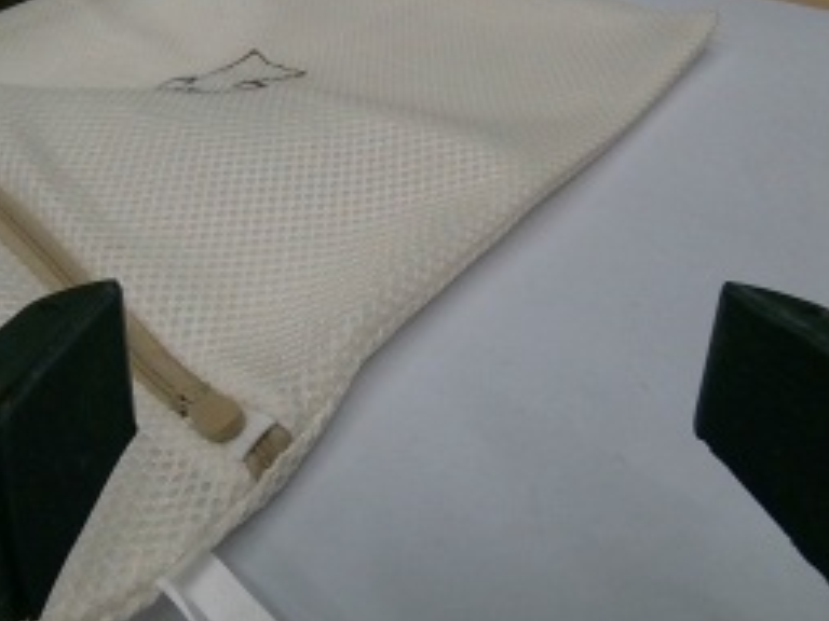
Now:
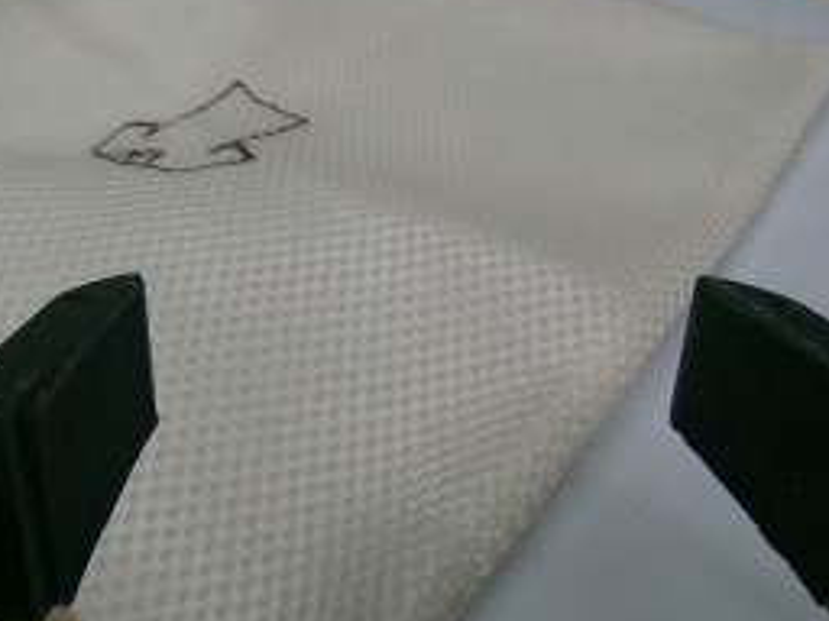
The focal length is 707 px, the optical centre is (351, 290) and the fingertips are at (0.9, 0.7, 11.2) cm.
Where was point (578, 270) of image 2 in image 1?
[501, 147]
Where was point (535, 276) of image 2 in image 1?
[471, 151]
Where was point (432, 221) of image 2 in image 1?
[399, 119]
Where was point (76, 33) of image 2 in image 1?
[132, 25]
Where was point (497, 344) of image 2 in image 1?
[443, 190]
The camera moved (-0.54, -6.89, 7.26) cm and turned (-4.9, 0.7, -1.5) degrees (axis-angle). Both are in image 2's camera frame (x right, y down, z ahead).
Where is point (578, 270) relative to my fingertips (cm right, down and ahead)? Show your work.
Match in image 1: (501, 147)
Lens distortion: small
Corrected for the turn = (501, 147) rotated by (4.9, -0.7, 1.5) degrees = (500, 87)
Disparity in y = 87 - 270 = -183 px
Pixels from centre = 87 - 290 = -203 px
Depth = (focal length × move down - pixels from centre × move ahead) / disparity = (707 × (-6.89) - (-203) × 7.26) / (-183) = (-4871.23 - (-1473.78)) / (-183) = -3397.45 / (-183) = 18.6 cm
Right of the camera = (x - centre x) × depth / focal length = (578 - 351) × 18.6 / 707 = 6.0 cm
Down from the camera = (y - centre y) × depth / focal length = (270 - 290) × 18.6 / 707 = -0.5 cm
From the fingertips = (right, down, depth) - fingertips = (6.0, -0.5, 18.6) - (0.9, 0.7, 11.2) = (5.1, -1.2, 7.4) cm
Is that point where the fingertips would close? no
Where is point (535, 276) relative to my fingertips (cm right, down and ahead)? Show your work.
Match in image 1: (471, 151)
Lens distortion: small
Corrected for the turn = (471, 151) rotated by (4.9, -0.7, 1.5) degrees = (469, 90)
Disparity in y = 90 - 276 = -186 px
Pixels from centre = 90 - 290 = -200 px
Depth = (focal length × move down - pixels from centre × move ahead) / disparity = (707 × (-6.89) - (-200) × 7.26) / (-186) = (-4871.23 - (-1452)) / (-186) = -3419.23 / (-186) = 18.4 cm
Right of the camera = (x - centre x) × depth / focal length = (535 - 351) × 18.4 / 707 = 4.8 cm
Down from the camera = (y - centre y) × depth / focal length = (276 - 290) × 18.4 / 707 = -0.4 cm
From the fingertips = (right, down, depth) - fingertips = (4.8, -0.4, 18.4) - (0.9, 0.7, 11.2) = (3.9, -1.1, 7.2) cm
Is that point where the fingertips would close? no
